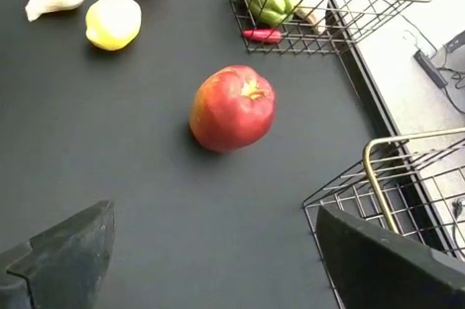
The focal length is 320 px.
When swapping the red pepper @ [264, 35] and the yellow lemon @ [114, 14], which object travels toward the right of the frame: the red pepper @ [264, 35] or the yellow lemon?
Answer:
the yellow lemon
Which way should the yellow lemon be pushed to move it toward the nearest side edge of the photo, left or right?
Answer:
left
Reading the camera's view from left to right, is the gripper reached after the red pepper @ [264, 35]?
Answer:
no
